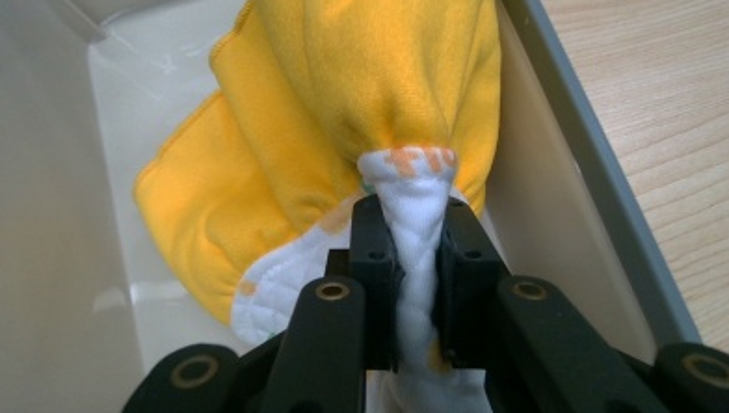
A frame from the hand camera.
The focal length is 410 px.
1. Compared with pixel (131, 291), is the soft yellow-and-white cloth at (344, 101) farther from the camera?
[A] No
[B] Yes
A
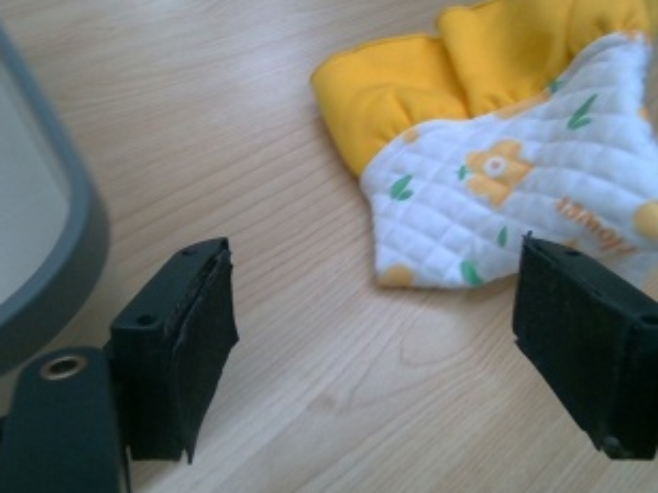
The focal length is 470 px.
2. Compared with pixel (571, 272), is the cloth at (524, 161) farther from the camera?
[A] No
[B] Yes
B
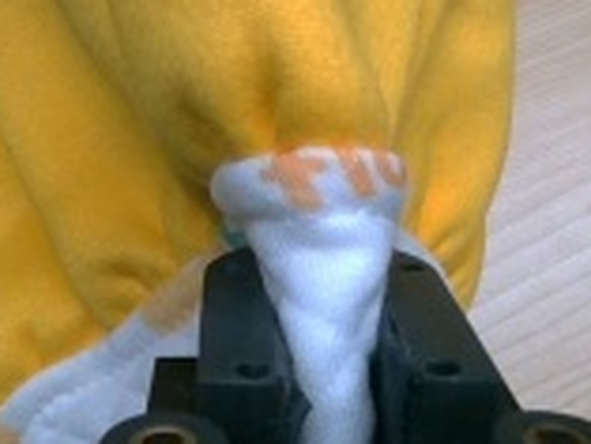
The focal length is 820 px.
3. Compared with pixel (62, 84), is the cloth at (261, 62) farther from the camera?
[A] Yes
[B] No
B
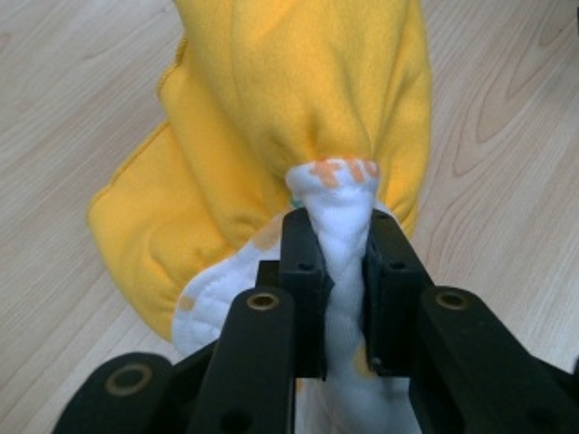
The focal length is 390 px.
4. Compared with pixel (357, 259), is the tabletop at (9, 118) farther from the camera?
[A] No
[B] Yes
B
